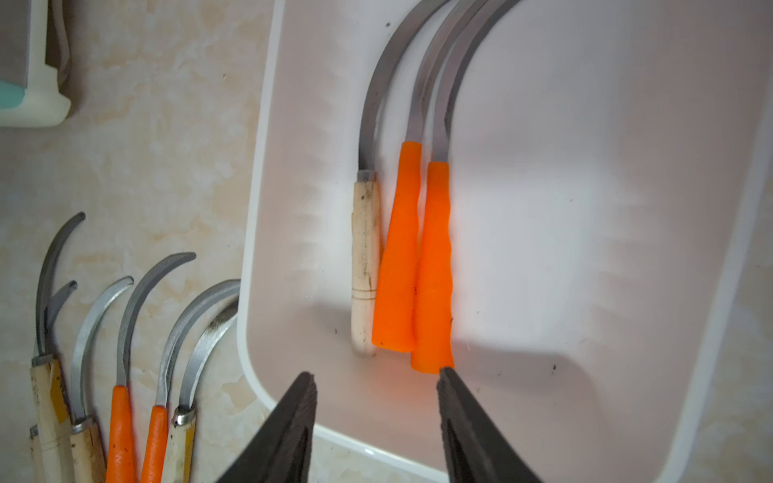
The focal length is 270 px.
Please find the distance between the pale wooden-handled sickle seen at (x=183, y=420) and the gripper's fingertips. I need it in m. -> 0.284 m.
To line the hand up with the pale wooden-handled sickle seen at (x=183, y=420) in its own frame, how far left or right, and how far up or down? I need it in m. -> You'd move 0.193 m left and 0.184 m down.
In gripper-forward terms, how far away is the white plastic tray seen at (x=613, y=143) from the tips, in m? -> I'd say 0.127 m.
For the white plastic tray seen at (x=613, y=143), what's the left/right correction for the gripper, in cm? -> 15.7 cm right, more or less.
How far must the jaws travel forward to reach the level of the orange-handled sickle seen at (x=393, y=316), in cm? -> Around 8.8 cm forward.
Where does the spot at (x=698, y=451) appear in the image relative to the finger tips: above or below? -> The spot at (x=698, y=451) appears below the finger tips in the image.
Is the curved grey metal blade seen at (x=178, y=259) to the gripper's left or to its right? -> Hmm, left.
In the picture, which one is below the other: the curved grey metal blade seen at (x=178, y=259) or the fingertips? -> The fingertips appear below the curved grey metal blade seen at (x=178, y=259) in the picture.
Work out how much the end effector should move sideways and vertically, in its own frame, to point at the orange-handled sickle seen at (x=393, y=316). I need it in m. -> Shift 0.010 m right and 0.049 m down.
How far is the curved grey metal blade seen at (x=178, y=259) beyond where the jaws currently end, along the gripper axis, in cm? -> It's 17.1 cm.
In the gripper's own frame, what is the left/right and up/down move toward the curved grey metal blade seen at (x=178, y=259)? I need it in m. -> Go 0.204 m left and 0.056 m down.
